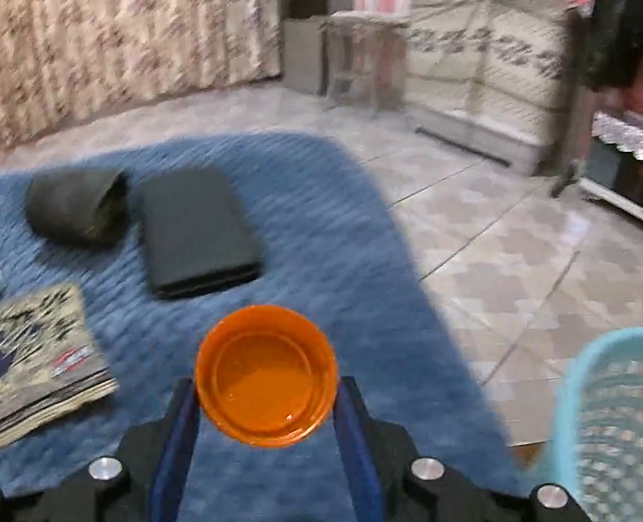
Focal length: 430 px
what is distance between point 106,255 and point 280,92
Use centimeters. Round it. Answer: They're about 264 cm apart.
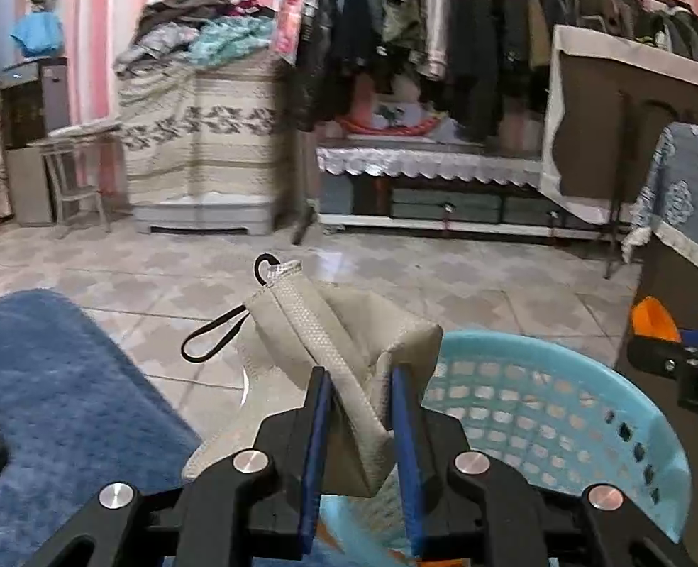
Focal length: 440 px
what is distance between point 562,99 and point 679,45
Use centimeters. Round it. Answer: They're about 80 cm apart.
